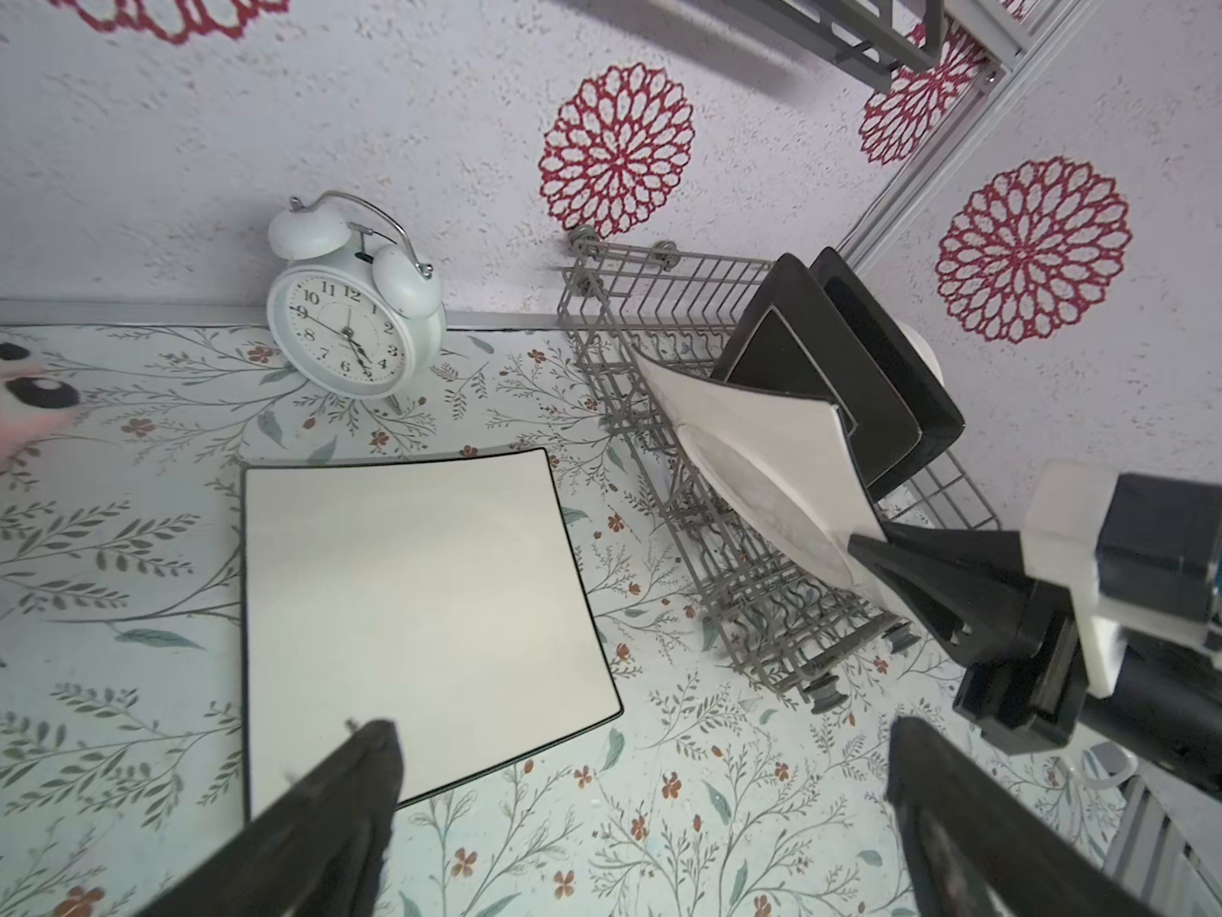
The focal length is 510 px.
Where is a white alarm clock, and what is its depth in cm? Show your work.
Pixel: (355, 313)
Opposite edges: (268, 294), (440, 294)
Size in pixels = 440 - 268 = 172 px
True size ~ 11.5 cm
Distance from the camera = focal length * true size / size in pixels = 510 * 11.5 / 172 = 34.1 cm
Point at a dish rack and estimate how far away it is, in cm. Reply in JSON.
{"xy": [656, 300], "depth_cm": 68.5}
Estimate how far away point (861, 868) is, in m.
0.408
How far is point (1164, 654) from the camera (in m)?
0.203
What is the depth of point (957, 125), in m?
0.688
